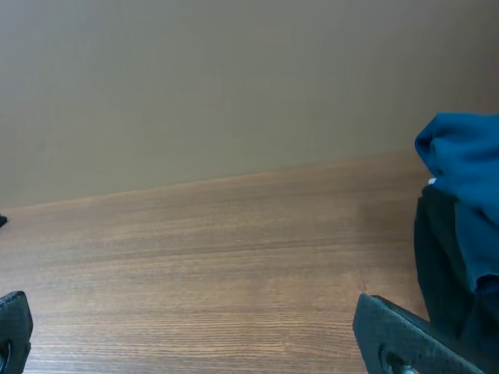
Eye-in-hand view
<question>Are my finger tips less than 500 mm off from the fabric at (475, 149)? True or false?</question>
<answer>True.</answer>
